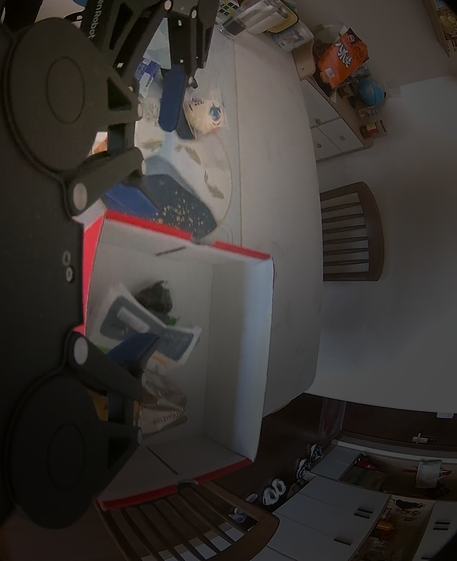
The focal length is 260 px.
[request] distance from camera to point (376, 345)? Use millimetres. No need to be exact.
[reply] 1036
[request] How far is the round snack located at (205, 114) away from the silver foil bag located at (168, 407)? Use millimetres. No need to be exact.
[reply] 420
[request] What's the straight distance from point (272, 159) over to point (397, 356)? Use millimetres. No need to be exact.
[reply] 1029
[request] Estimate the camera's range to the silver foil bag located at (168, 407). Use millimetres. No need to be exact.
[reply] 281
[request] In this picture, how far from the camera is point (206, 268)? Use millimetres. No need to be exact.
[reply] 389
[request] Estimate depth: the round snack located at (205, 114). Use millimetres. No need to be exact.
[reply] 358
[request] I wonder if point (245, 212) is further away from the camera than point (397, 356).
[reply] No
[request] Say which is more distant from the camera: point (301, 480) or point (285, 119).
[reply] point (301, 480)
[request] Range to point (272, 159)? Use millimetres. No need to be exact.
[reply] 529
